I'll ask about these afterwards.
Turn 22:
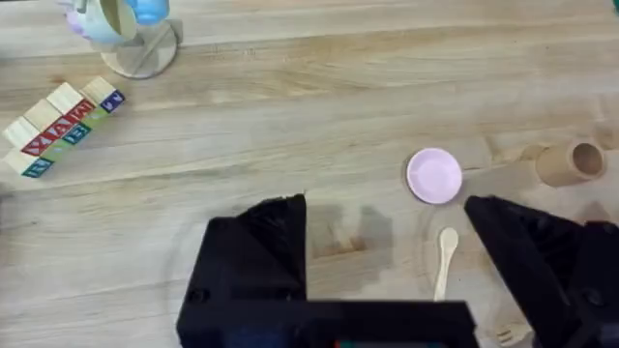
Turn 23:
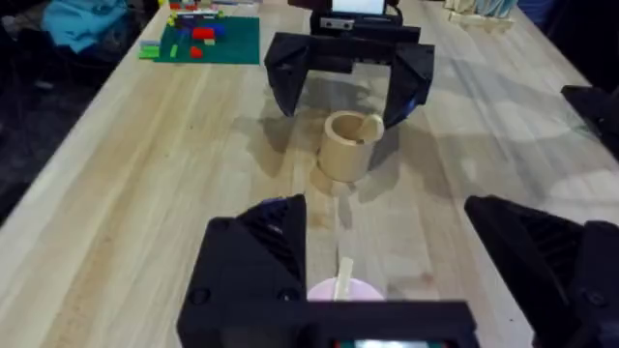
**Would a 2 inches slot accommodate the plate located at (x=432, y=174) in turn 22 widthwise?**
no

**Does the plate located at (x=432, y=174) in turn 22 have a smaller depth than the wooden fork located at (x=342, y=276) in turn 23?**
no

